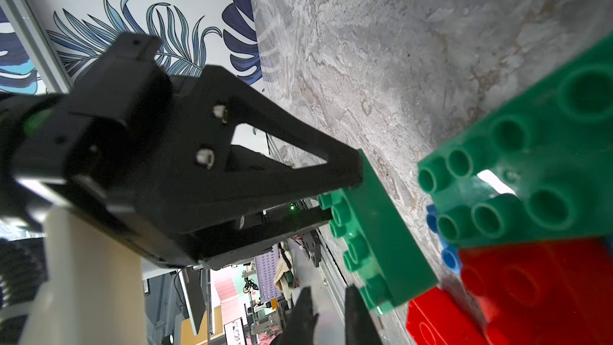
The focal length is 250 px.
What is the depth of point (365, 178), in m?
0.112
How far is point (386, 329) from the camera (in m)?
0.252
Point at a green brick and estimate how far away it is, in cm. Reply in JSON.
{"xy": [383, 254], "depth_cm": 9.6}
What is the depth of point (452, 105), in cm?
11.9
